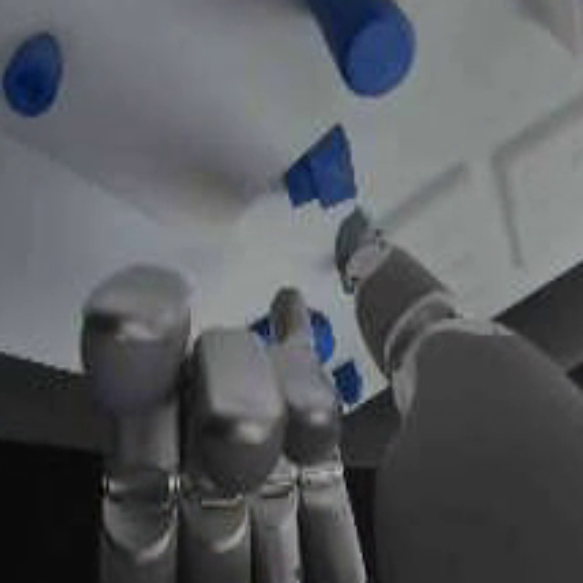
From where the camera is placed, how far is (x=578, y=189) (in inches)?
6.56

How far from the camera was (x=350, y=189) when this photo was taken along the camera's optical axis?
5.30 inches

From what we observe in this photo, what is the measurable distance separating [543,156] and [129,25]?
0.561 feet

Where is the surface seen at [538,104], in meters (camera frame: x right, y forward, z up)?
(0.102, 0.131, 0.071)

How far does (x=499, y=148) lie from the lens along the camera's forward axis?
0.146m

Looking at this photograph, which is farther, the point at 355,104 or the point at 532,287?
the point at 532,287

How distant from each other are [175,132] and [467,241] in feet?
0.502

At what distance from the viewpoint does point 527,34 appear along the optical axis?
108 mm

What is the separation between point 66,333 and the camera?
0.165 m

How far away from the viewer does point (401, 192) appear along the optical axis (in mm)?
156

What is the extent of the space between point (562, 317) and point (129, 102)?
401 millimetres

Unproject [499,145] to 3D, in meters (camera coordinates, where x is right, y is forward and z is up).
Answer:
(0.090, 0.145, 0.057)

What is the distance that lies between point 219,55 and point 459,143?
3.91 inches

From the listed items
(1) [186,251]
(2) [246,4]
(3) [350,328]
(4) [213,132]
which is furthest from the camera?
(3) [350,328]

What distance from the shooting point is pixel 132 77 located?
0.094m

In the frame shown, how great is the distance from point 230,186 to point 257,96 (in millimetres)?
31

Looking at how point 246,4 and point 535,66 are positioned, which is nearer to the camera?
point 246,4

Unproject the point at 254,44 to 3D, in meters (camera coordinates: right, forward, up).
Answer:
(-0.012, 0.097, 0.055)

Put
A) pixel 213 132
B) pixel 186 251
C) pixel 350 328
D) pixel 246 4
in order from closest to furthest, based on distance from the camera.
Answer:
pixel 246 4 < pixel 213 132 < pixel 186 251 < pixel 350 328

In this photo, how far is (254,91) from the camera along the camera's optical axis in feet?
0.351

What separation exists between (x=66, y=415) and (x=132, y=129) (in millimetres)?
183

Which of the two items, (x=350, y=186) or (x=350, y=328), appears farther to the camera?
(x=350, y=328)

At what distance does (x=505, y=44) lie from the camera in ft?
0.363
